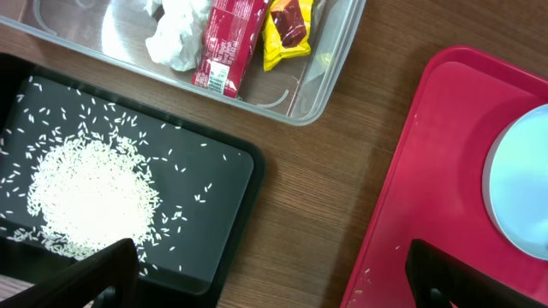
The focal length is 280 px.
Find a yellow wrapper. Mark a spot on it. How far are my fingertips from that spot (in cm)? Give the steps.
Where the fingertips would meet: at (272, 253), depth: about 9.5 cm
Yellow wrapper: at (286, 33), depth: about 26.5 cm
Ahead = object depth - fingertip depth = 26.5 - 9.5 = 17.0 cm
Right of the fingertips: about 1.2 cm
Down from the fingertips: about -14.9 cm
Straight-line distance = sqrt(ahead^2 + right^2 + down^2) = sqrt(17.0^2 + 1.2^2 + (-14.9)^2) = 22.6 cm
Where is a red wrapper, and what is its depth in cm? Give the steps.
Pixel: (236, 16)
Opposite edges: (204, 33), (253, 49)
Apparent span = sqrt((253 - 204)^2 + (49 - 33)^2) = 52 px
Physical span: about 4.7 cm
Depth = focal length * physical span / apparent span = 280 * 4.7 / 52 = 25.3 cm
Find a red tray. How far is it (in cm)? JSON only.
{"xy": [476, 92], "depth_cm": 32.7}
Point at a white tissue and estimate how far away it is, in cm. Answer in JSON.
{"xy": [174, 46], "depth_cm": 23.9}
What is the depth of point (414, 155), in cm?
32.0
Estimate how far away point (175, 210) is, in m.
0.29
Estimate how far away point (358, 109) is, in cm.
31.4
